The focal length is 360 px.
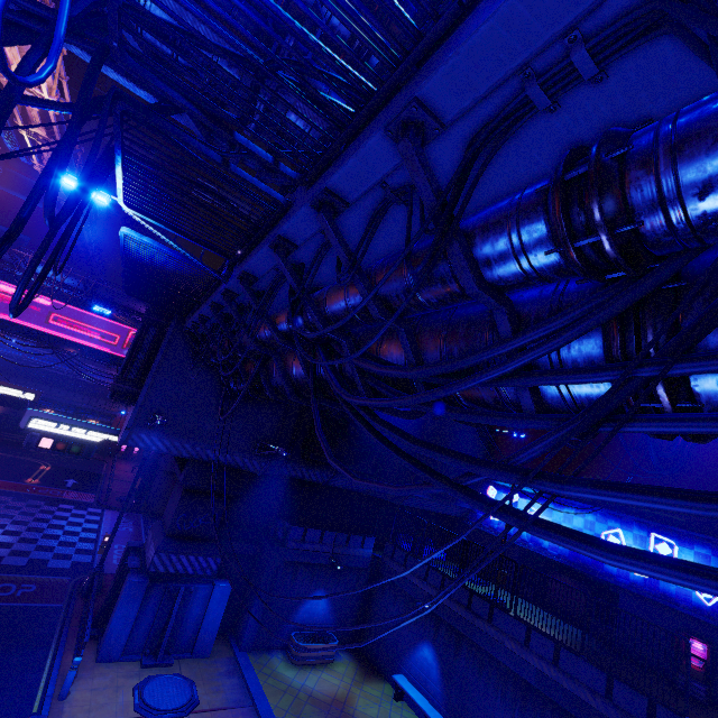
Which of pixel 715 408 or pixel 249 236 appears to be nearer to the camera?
pixel 715 408

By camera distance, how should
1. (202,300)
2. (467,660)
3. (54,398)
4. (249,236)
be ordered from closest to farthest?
(249,236) → (202,300) → (467,660) → (54,398)

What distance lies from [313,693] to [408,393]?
1547cm

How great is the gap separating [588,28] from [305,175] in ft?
10.1

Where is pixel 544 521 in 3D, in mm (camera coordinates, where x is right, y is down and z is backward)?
(1440, 1258, -2785)

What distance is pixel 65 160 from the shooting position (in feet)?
11.3

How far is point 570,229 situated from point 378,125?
1.87 metres

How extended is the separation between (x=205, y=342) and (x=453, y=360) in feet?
35.1

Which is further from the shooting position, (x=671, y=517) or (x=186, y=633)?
(x=671, y=517)

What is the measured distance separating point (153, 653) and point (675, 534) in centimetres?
2146

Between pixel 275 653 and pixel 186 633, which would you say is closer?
pixel 186 633

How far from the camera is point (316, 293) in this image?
6199 mm

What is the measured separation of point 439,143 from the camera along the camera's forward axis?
3.21 m

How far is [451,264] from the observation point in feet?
11.6

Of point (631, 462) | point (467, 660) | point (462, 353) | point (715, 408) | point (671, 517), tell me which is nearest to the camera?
point (715, 408)

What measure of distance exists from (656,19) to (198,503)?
1800cm

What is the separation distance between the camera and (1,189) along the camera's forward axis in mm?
53125

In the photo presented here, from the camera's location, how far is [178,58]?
5344mm

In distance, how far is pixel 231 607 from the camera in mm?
16688

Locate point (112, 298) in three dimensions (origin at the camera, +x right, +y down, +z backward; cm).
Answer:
(-1991, -485, -2903)

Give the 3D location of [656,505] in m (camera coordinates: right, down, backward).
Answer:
(1.78, 0.87, -2.14)

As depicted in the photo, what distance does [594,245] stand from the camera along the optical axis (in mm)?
2574

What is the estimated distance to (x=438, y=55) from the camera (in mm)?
2633
